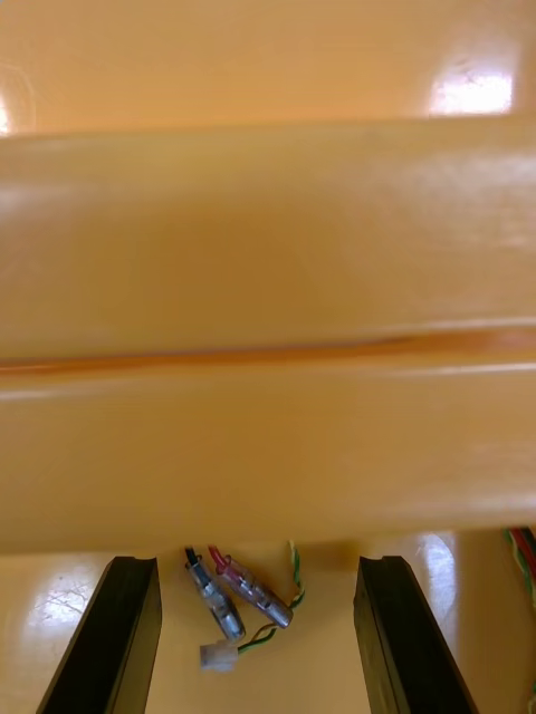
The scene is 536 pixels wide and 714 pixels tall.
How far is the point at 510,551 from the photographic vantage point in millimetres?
113

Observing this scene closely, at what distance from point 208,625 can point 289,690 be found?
0.031m

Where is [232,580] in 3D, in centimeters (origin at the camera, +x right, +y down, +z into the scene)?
(-0.6, 5.5, 10.7)

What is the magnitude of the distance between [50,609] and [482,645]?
11.5 centimetres

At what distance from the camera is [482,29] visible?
0.300ft

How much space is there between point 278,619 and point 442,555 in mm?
45

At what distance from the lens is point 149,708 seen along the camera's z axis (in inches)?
4.66

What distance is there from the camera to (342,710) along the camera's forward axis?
0.398 ft

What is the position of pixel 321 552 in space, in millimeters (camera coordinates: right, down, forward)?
(16, 50, 111)

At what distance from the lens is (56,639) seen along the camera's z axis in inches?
4.45

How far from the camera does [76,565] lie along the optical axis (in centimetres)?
10.9

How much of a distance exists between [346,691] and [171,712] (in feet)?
0.159

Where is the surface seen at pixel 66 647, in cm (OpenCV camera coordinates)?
(-5.0, 7.6, 11.3)

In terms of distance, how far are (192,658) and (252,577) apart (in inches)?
1.22

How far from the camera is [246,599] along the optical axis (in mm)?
108

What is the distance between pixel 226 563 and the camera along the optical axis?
0.107 meters

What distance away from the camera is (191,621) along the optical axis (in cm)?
11.3
